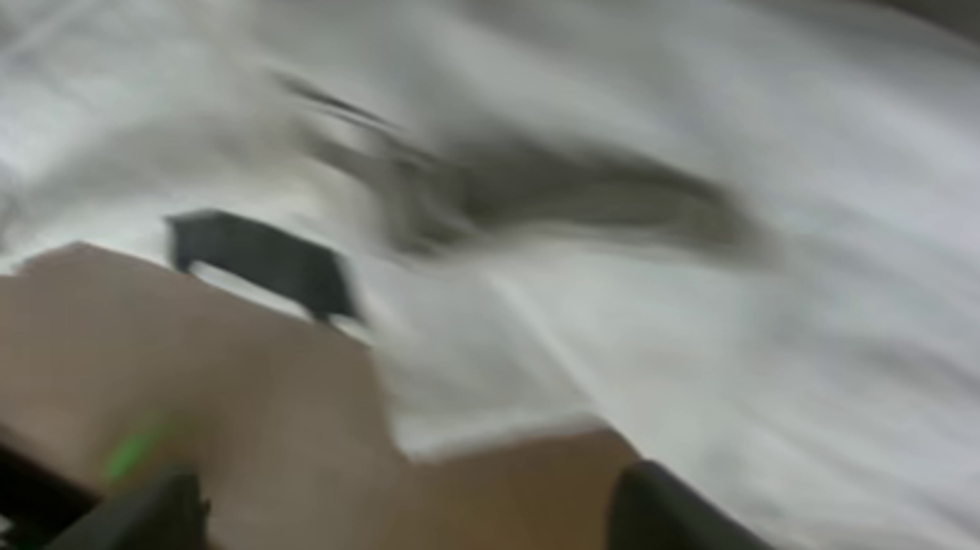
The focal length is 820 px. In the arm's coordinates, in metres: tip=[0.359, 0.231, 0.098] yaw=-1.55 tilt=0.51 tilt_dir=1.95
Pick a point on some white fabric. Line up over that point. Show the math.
White fabric: pixel (918, 382)
Where the gripper would land: (598, 184)
Offset right in the picture ≈ 0.063 m
Offset up in the picture ≈ -0.031 m
Picture right, in the arm's axes = (cos(yaw), sin(yaw)) = (cos(-1.55), sin(-1.55)) = (0.021, -1.000)
Picture up, in the arm's axes = (-sin(yaw), cos(yaw)) = (1.000, 0.021)
Move = offset right · picture right + offset up · picture up = 0.063 · (0.021, -1.000) + (-0.031) · (1.000, 0.021) = (-0.030, -0.064) m
Goal = tip + move = (0.359, 0.231) + (-0.030, -0.064) = (0.329, 0.167) m
Length of the move = √((-0.030)² + (-0.064)²) = 0.071 m
Lined up before moving (within 0.02 m)? 0.071 ≥ 0.02, so no
